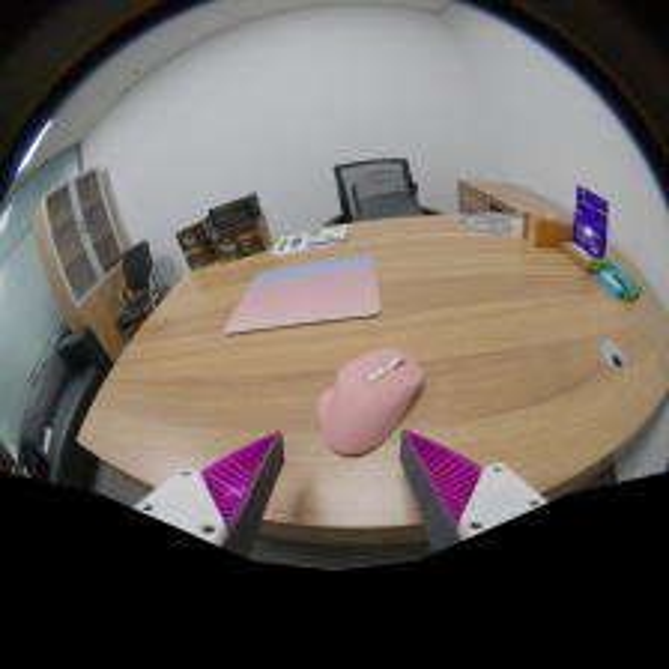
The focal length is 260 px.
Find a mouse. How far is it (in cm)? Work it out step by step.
Location: (371, 392)
Endpoints: (338, 377), (398, 422)
Apparent size = √((398 − 338)² + (422 − 377)²) = 75 px
Physical size ≈ 7.1 cm
Distance from the camera = focal length × physical size / apparent size = 260 × 7.1 / 75 = 24.6 cm
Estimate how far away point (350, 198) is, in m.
1.315
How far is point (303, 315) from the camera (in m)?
0.408
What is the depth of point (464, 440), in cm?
20.9
